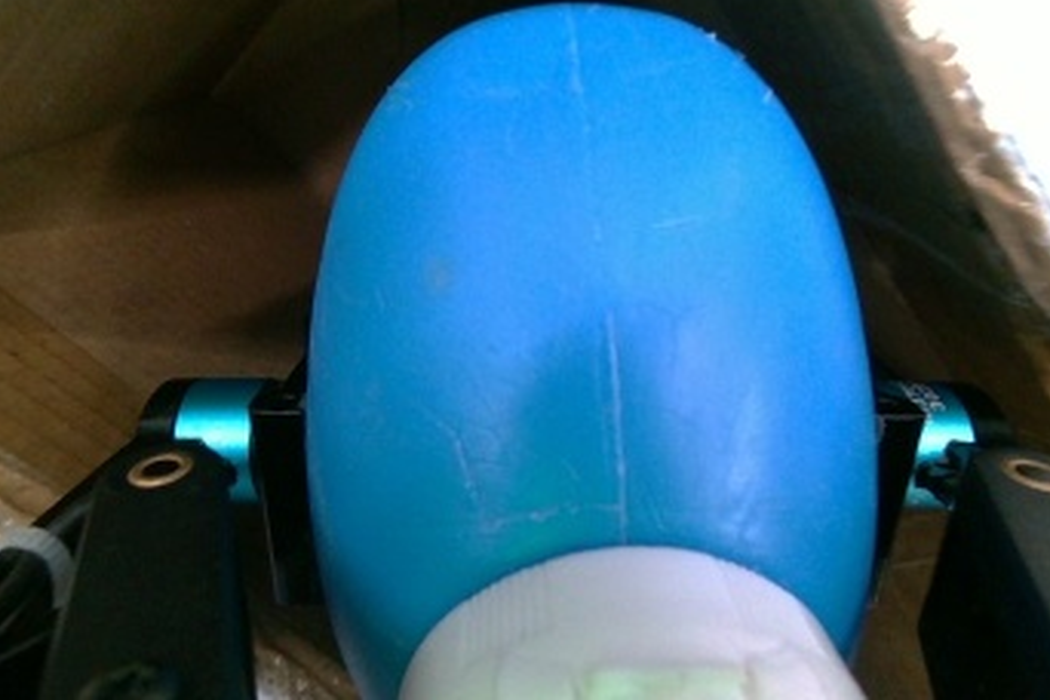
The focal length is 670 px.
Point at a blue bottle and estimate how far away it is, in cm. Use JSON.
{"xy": [591, 391], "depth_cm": 6.8}
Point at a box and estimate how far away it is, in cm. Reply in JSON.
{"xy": [50, 130], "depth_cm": 10.5}
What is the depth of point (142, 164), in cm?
13.3
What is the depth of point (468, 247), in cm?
7.2
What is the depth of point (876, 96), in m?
0.07
